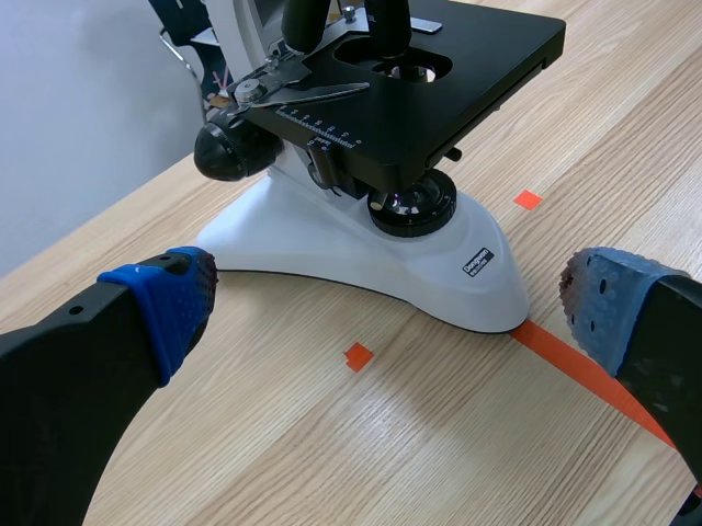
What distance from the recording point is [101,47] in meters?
1.149

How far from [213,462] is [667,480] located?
0.290m

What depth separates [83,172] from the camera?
3.988 ft

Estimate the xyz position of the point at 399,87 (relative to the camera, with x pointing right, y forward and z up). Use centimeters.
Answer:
(2.3, 21.7, 9.3)

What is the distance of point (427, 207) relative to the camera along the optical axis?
0.299 metres

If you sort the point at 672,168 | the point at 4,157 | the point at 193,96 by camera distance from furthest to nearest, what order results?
the point at 193,96
the point at 4,157
the point at 672,168

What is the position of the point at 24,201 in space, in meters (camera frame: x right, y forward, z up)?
(-0.864, 1.117, 0.183)

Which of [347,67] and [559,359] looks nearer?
[347,67]

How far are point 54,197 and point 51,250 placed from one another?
825 millimetres

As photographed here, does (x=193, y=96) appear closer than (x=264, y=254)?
No

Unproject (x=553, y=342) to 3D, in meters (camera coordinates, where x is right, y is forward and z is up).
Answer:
(0.144, 0.310, -0.052)

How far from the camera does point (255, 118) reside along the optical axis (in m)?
0.247

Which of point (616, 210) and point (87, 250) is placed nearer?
point (616, 210)

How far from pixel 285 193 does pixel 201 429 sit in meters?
0.202

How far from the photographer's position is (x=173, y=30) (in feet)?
3.848

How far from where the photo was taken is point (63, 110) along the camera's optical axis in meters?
1.125

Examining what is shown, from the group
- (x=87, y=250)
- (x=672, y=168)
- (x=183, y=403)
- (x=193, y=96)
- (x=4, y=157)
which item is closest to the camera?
(x=183, y=403)

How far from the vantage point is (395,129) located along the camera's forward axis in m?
0.198

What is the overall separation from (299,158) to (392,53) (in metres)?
0.125

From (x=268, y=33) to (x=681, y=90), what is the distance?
0.435 meters

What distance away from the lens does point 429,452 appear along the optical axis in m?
0.284

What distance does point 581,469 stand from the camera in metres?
0.259

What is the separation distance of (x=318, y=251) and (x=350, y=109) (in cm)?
14.8
